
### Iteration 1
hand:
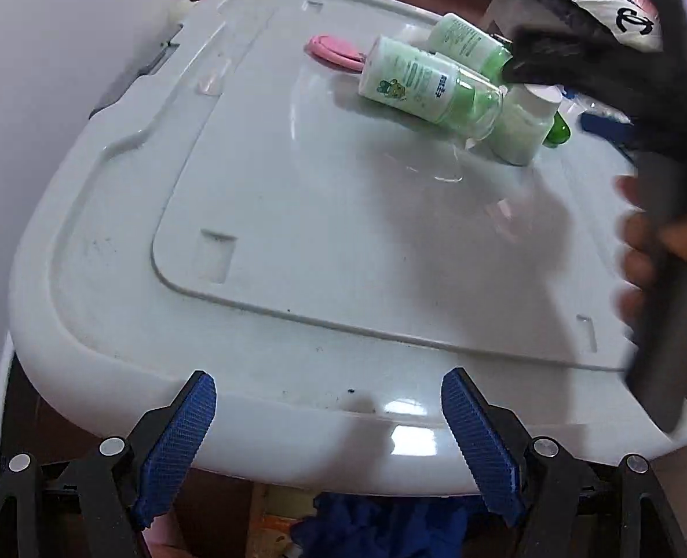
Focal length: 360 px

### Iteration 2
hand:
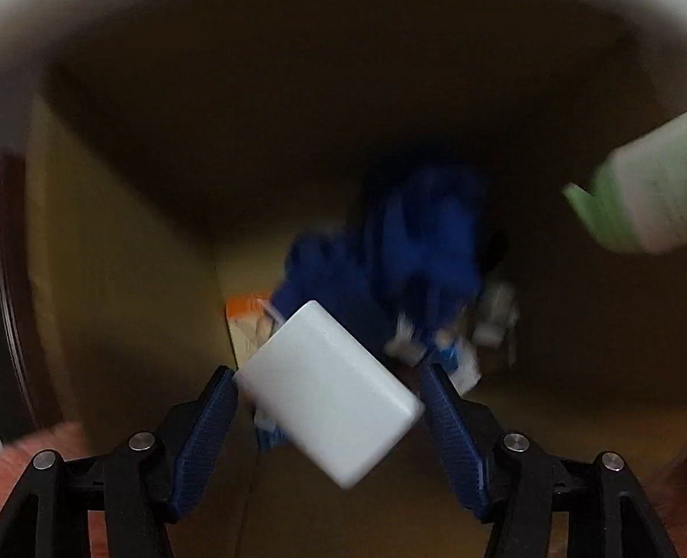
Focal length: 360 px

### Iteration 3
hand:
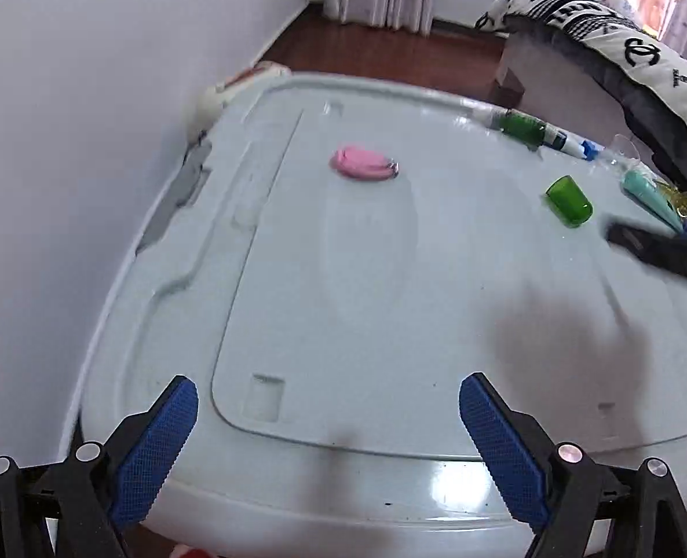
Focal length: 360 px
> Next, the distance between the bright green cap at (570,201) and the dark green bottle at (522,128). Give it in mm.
111
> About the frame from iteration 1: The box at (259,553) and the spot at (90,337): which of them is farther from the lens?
box at (259,553)
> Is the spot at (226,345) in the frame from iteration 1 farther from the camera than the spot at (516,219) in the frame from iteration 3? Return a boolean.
False
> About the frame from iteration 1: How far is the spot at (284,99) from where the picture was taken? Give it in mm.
207
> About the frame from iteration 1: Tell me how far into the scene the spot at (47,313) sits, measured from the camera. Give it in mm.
115
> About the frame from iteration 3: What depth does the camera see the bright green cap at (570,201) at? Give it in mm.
276
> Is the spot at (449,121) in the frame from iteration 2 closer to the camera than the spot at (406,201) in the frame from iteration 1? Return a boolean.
False
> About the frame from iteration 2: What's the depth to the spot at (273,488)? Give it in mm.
257
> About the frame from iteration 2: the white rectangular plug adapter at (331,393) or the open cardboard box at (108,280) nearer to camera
white rectangular plug adapter
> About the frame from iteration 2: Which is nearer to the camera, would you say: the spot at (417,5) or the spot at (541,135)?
spot at (417,5)
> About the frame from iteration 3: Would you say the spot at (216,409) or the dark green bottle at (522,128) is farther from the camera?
dark green bottle at (522,128)
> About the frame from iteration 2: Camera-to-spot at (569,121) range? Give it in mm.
251
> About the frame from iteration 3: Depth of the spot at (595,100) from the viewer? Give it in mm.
667
